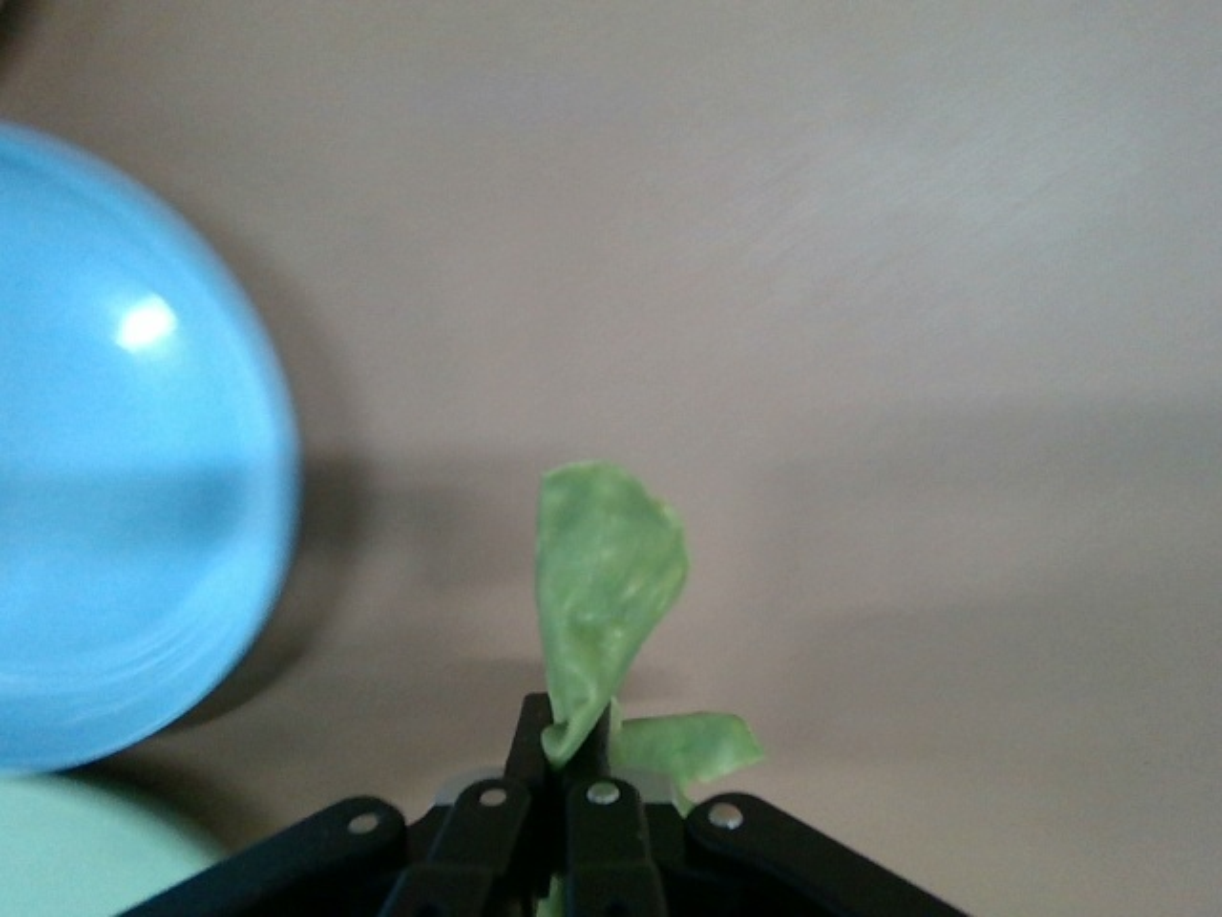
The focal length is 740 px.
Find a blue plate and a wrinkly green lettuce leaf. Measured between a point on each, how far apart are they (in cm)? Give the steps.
Blue plate: pixel (149, 438), depth ≈ 22.9 cm
Wrinkly green lettuce leaf: pixel (608, 545), depth ≈ 14.5 cm
Gap in the image plane ≈ 14.6 cm
Depth gap = 22.9 - 14.5 = 8.4 cm
Total distance = √(gap in the image plane² + depth gap²) = √(14.6² + 8.4²) = 16.8 cm
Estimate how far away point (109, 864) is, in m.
0.247
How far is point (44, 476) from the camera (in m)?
0.232
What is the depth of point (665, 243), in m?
0.231
